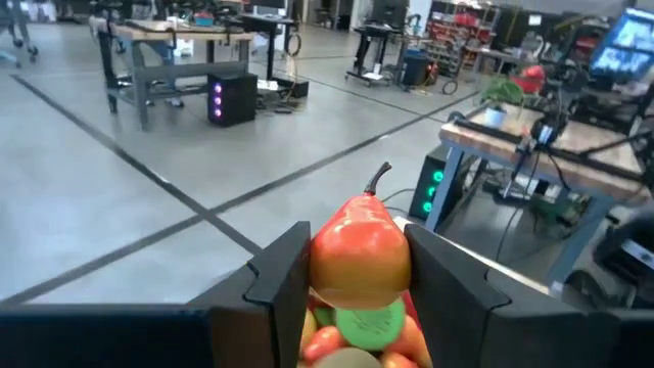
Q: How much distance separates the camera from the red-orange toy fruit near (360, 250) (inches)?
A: 3.4 inches.
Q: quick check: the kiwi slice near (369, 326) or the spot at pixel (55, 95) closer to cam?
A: The kiwi slice near (369, 326).
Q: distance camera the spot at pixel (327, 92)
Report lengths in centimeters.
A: 494.7 centimeters.
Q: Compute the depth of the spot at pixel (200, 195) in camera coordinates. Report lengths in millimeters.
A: 2202 millimeters.
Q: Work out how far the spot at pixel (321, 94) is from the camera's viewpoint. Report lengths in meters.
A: 4.783 meters.
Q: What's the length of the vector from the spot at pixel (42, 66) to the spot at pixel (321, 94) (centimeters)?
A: 353.9 centimeters.
